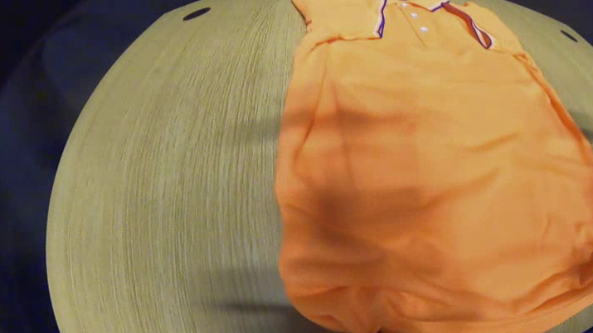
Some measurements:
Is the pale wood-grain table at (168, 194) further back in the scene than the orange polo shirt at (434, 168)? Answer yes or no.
yes

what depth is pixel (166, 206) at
20.1 centimeters

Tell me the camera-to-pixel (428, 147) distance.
18.7 centimeters

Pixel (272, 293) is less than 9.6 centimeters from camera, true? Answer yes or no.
no

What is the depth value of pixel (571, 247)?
12.1 centimeters

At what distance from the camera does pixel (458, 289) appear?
13.0 centimeters

